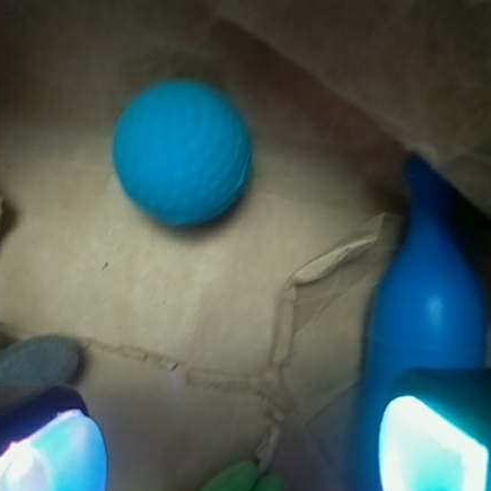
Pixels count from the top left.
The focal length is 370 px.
(1) In the wrist camera image, does the teal-blue ball need to be moved right or left to be at the blue bottle?
Solution: Right
(2) Is the width of the teal-blue ball over 3 inches?
Solution: Nope
(3) which way does the teal-blue ball move in the image to get to the blue bottle, up or down?
Solution: Down
